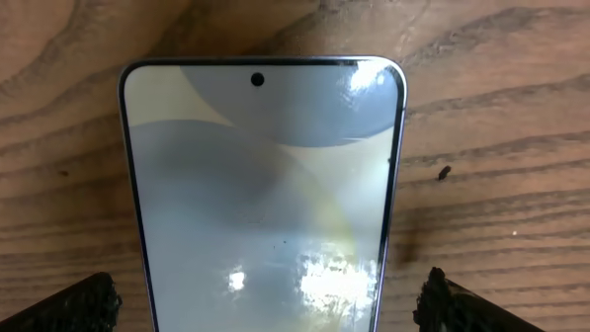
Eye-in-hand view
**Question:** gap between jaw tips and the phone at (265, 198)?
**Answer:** 28 mm

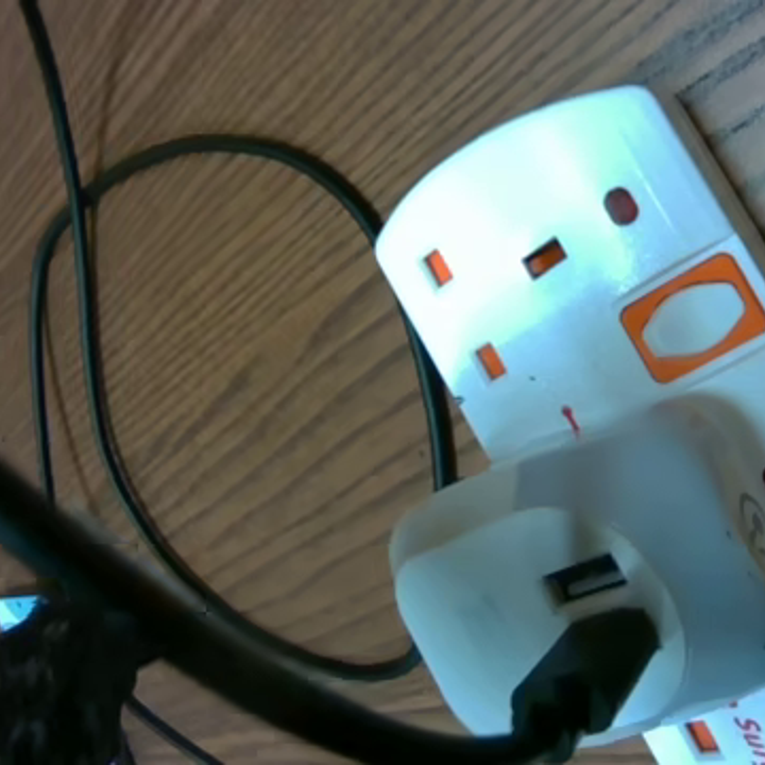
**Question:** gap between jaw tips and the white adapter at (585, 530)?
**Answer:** 22 mm

